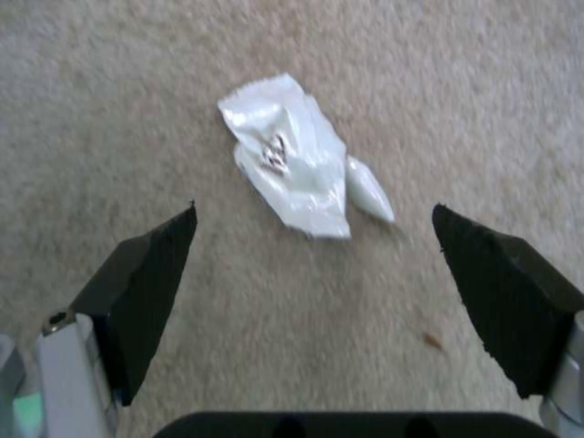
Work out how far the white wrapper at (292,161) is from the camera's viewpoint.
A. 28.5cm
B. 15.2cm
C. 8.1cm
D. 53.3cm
B.
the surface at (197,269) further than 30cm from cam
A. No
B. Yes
A.
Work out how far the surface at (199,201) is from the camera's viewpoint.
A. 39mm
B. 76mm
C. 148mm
C.
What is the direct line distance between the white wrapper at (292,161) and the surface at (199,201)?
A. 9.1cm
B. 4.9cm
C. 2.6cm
B.
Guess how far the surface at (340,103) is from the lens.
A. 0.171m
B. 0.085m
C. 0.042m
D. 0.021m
A.
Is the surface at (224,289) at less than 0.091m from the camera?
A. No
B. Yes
A.
